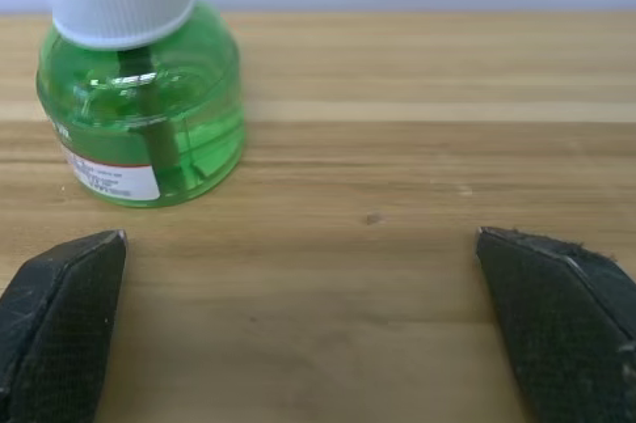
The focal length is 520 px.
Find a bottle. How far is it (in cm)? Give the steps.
Pixel: (140, 88)
Endpoints: (41, 52), (234, 41)
Size in the image = sqrt((234 - 41)^2 + (52 - 41)^2) = 193 px
Actual size ≈ 3.8 cm
Depth = focal length * actual size / size in the image = 520 * 3.8 / 193 = 10.2 cm
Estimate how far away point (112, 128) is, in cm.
9.9
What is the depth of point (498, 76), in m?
0.147
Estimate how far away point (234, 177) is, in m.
0.125
